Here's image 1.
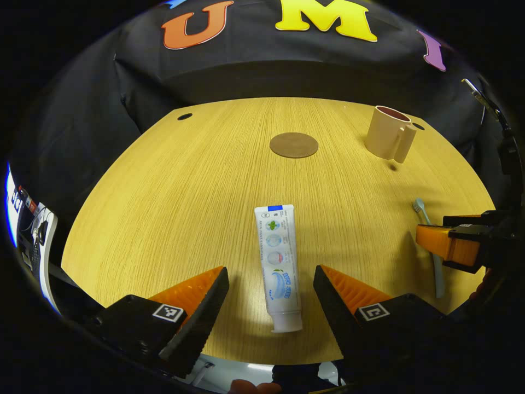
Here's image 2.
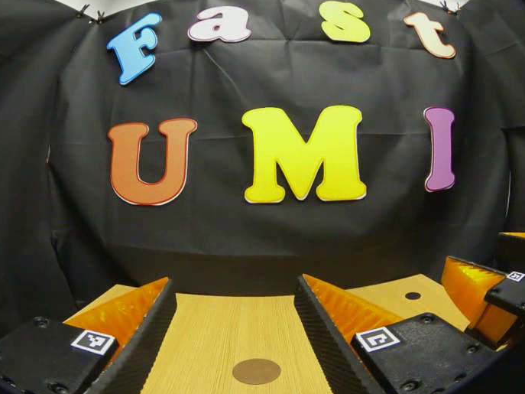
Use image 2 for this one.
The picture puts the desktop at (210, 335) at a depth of 45.3 cm.
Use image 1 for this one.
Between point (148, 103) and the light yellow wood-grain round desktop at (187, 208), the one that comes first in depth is the light yellow wood-grain round desktop at (187, 208).
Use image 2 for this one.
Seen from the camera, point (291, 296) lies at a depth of 65.0 cm.
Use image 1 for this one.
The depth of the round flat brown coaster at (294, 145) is 28.9 cm.
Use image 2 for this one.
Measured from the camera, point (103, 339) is 6.2 cm away.
